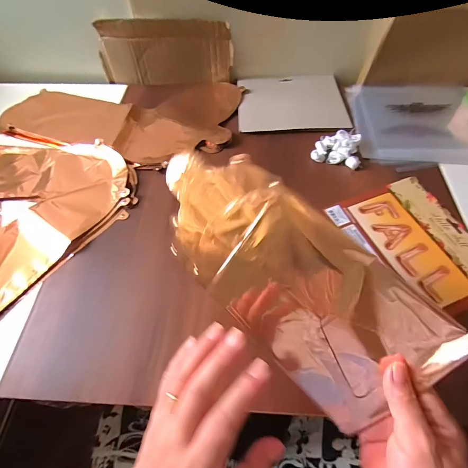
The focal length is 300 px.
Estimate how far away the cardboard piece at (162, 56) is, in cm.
56.6
